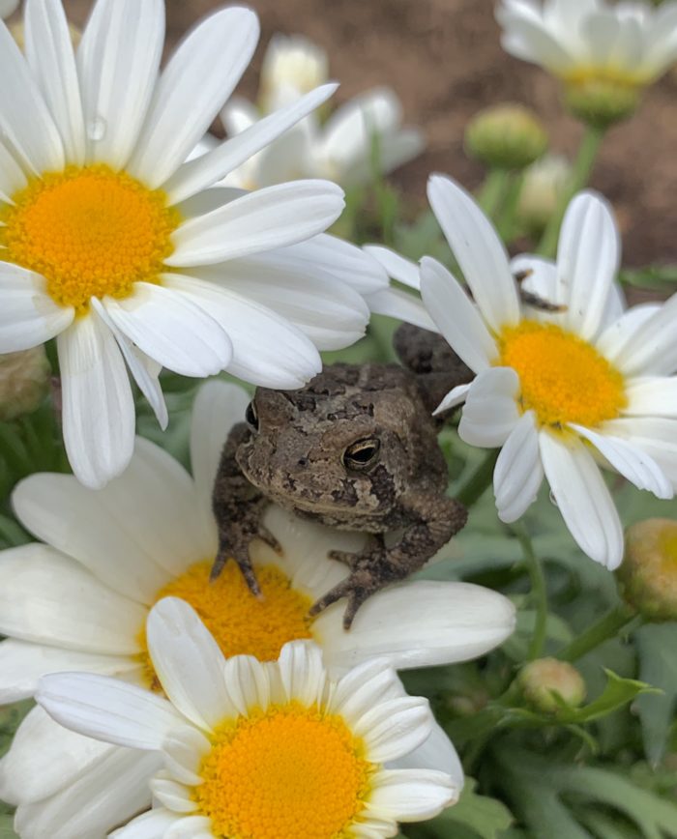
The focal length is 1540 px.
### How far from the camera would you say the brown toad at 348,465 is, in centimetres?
Approximately 14 cm.

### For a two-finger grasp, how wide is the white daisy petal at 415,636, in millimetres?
It's about 8 mm across.

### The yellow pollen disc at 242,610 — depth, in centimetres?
Close to 15 cm.

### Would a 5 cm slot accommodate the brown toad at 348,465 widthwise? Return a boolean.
True

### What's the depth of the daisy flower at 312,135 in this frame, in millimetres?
Depth: 225 mm.

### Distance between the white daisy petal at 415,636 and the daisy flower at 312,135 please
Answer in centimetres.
Estimated: 10 cm.

